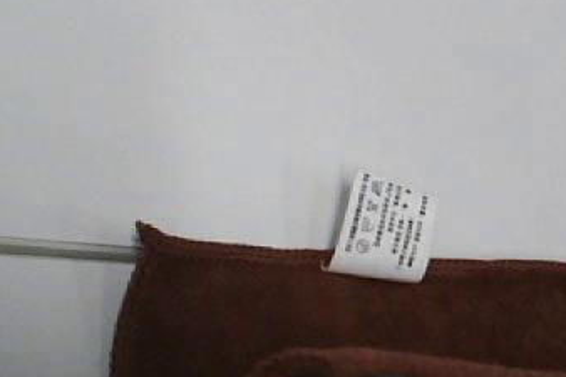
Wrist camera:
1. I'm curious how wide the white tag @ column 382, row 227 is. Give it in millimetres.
26 millimetres.
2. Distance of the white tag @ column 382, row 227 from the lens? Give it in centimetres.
22.5 centimetres.
